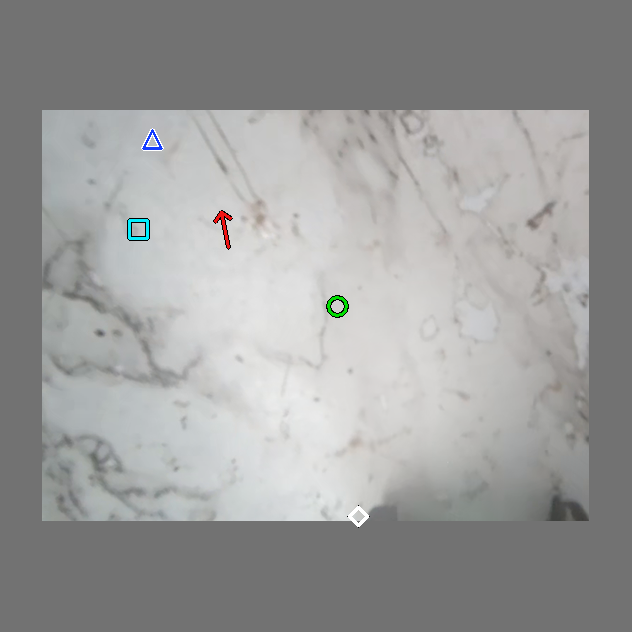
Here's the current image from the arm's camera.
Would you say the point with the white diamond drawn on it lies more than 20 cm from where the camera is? No.
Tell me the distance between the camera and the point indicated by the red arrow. Approx. 9.3 cm.
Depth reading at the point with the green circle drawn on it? Approx. 9.2 cm.
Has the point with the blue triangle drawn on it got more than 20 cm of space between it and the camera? No.
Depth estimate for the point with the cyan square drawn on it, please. Approx. 9.9 cm.
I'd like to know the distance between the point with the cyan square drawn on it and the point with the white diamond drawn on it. Approx. 6.6 cm.
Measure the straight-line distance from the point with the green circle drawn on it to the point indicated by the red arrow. Approx. 2.6 cm.
